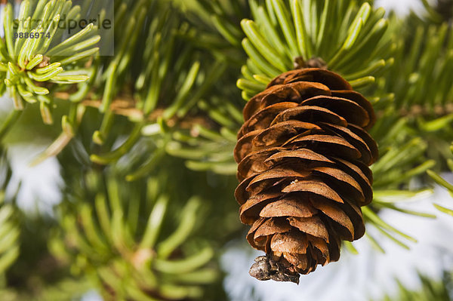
[request] Compared with the point at x=354, y=167, is the point at x=278, y=35 farther from the camera?
[reply] Yes.
[request] From the camera, how far is the pine cone tip @ x=272, y=271?
[reply] The pine cone tip @ x=272, y=271 appears at a camera distance of 13.6 centimetres.
[request] farther from camera: the point at x=311, y=32 or the pine cone @ x=303, y=170?
[reply] Ranking the point at x=311, y=32 and the pine cone @ x=303, y=170 by depth, the farther comes out as the point at x=311, y=32.
[request] How far is it from the pine cone @ x=303, y=170 over to the pine cone tip @ x=272, y=271?
[reply] distance from the pine cone @ x=303, y=170 to the pine cone tip @ x=272, y=271 is roughly 2.4 centimetres
[request] Report the depth value at the point at x=314, y=251.
[reply] The distance from the camera to the point at x=314, y=251 is 14.1 centimetres.
[request] How far is the point at x=278, y=35 away from the point at x=354, y=167?
[reply] The distance separating the point at x=278, y=35 and the point at x=354, y=167 is roughly 4.4 centimetres.
